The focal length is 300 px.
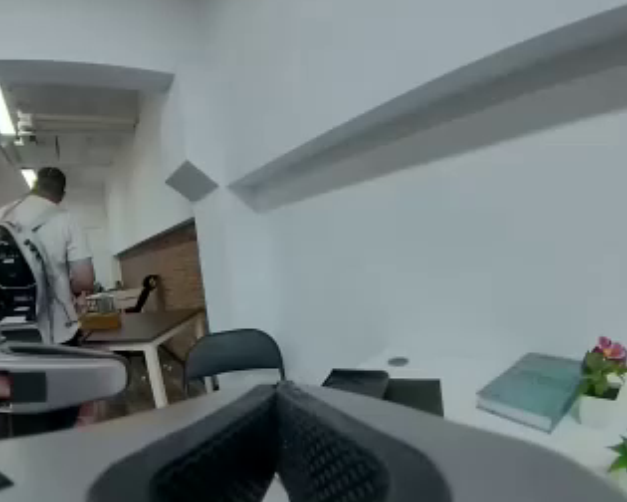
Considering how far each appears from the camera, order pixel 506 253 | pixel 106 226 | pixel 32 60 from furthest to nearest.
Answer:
pixel 106 226 > pixel 32 60 > pixel 506 253

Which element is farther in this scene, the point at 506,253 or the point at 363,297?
the point at 363,297

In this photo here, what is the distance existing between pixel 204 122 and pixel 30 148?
337.6 cm

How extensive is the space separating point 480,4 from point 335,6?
1.459ft

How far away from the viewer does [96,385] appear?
0.139m

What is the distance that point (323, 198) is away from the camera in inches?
43.79

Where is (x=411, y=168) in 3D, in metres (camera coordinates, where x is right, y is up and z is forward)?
(0.285, 0.236, 0.846)

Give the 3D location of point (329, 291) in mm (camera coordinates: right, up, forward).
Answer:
(63, -158, 1161)

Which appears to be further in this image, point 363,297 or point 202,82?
point 202,82

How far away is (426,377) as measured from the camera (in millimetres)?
745

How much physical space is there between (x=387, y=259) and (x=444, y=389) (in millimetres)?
421

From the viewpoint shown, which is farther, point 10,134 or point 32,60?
point 10,134

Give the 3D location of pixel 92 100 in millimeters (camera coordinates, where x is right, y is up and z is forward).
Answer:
(-2344, 1630, 2500)

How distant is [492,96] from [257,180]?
37.49 inches

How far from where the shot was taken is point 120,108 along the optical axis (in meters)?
2.738

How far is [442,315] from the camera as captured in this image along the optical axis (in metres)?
0.844

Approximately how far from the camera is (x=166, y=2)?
1.235 m

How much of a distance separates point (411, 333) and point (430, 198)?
417 mm

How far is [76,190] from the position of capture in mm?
4267

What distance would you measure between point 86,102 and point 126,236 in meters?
1.825

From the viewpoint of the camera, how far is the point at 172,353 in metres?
3.294

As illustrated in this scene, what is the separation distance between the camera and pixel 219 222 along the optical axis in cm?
138.5

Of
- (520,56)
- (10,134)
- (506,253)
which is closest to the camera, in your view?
(520,56)
